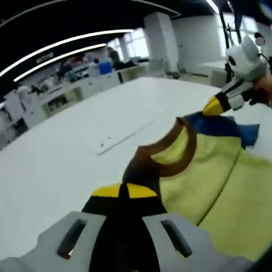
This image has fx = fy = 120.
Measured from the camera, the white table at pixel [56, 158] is 311 millimetres away.
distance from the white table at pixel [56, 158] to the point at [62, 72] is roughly 5992 millimetres
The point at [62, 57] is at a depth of 4134 millimetres.
